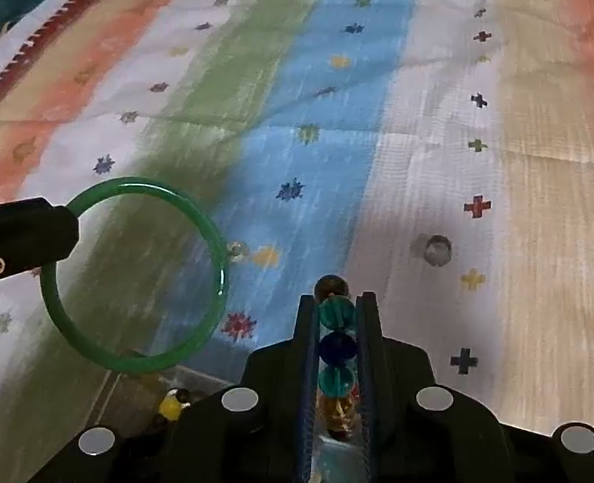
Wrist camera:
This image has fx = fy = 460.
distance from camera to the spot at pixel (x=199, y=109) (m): 0.430
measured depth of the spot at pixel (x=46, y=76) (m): 0.532
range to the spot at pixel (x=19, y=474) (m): 0.247
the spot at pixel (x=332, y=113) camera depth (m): 0.392
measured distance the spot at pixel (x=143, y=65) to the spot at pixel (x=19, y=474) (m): 0.438
